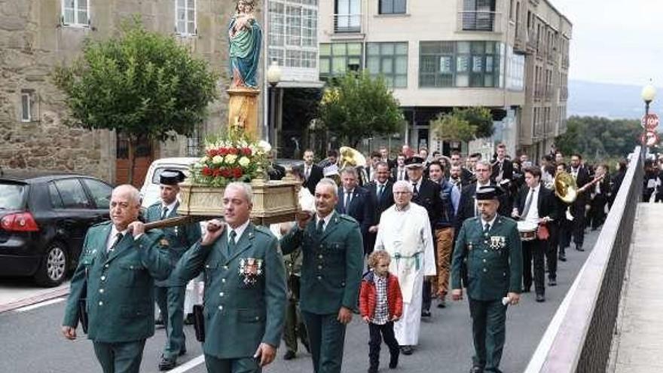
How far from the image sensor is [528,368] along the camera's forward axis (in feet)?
26.7

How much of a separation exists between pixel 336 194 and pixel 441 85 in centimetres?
4084

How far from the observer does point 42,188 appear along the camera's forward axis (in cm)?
1170

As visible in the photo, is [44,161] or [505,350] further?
[44,161]

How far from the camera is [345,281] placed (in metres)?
6.59

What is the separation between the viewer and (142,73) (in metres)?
18.6

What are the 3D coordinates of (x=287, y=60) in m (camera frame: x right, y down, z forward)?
(-1.73, -4.95, 32.56)

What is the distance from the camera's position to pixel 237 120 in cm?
1298

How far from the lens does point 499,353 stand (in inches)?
297

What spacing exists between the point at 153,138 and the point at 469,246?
13.4 m

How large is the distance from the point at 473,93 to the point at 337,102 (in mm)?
13838

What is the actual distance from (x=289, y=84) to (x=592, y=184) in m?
17.3

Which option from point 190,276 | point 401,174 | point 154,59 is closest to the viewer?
point 190,276

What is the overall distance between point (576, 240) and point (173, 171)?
35.3 feet

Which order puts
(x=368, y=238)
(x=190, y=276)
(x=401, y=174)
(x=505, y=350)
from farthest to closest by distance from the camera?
(x=401, y=174) → (x=368, y=238) → (x=505, y=350) → (x=190, y=276)

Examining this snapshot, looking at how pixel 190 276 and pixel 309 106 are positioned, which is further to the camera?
pixel 309 106

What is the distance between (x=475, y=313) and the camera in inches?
303

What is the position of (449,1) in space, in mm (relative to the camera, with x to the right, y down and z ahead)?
(6590, -10317, 46250)

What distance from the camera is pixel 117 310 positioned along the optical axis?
5648 mm

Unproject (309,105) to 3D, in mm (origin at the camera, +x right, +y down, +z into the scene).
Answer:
(-1002, -3669, 37312)

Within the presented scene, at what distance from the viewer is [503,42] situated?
154 ft

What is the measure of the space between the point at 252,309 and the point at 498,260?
3.04 meters

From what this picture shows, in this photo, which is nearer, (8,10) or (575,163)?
(575,163)
